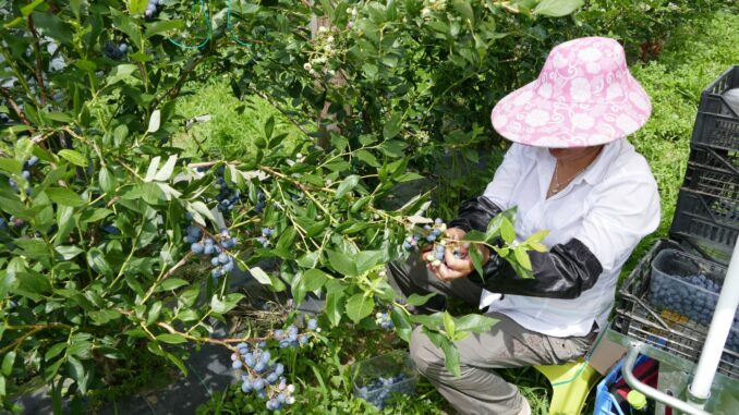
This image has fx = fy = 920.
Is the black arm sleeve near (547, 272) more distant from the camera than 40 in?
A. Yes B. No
A.

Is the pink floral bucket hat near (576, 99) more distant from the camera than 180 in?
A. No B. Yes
A.

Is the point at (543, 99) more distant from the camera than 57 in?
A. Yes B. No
A.

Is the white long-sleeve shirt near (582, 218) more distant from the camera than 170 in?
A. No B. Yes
A.

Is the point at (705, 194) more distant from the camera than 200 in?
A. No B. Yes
A.

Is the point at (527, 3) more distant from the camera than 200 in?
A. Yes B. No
B.

